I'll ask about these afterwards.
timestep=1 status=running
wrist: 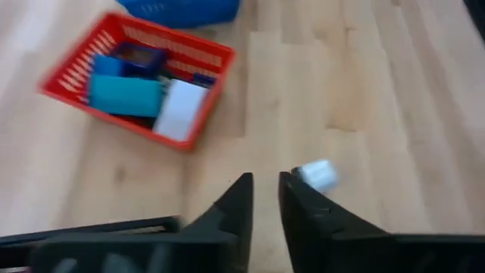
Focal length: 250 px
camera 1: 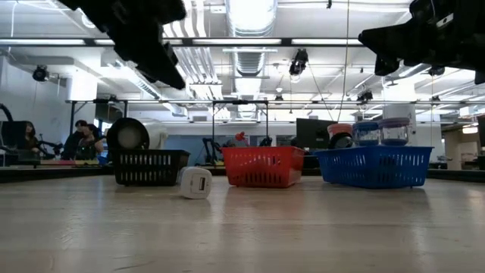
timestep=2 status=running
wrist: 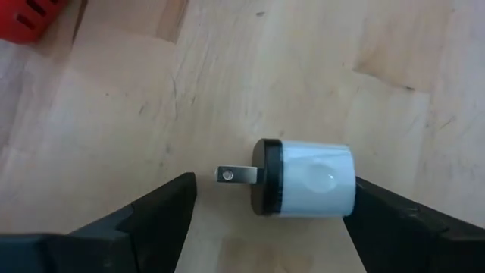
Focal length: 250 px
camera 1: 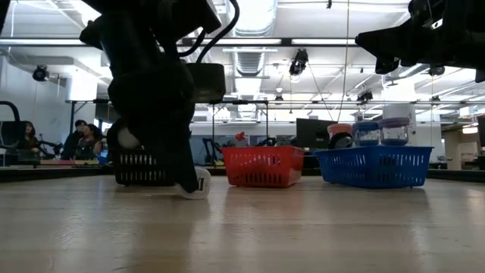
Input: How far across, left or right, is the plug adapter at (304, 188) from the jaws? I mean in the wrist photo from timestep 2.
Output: 0.5 inches right
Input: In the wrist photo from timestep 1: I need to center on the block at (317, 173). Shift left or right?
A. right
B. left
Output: A
